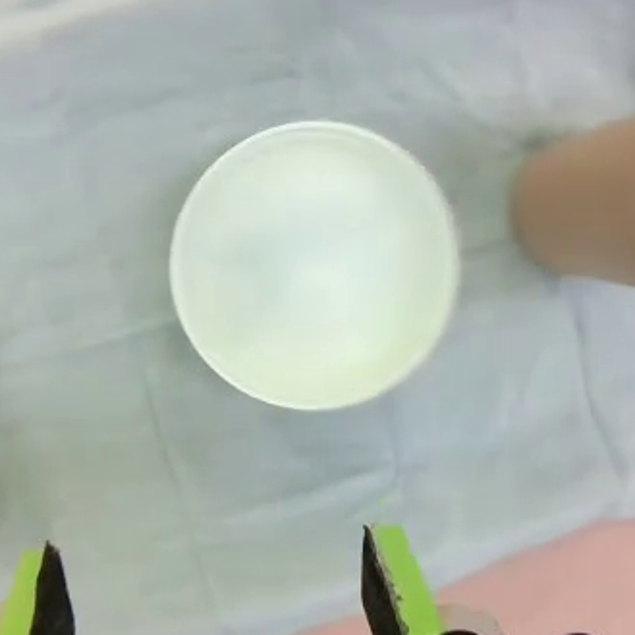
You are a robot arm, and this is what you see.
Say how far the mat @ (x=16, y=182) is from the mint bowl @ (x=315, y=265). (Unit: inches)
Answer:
Roughly 5.7 inches.
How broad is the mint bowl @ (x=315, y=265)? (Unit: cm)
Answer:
It's about 11.7 centimetres across.
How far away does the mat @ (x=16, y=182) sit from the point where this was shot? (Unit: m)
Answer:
Roughly 0.306 metres.
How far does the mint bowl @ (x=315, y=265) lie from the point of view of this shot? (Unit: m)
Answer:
Close to 0.302 metres.
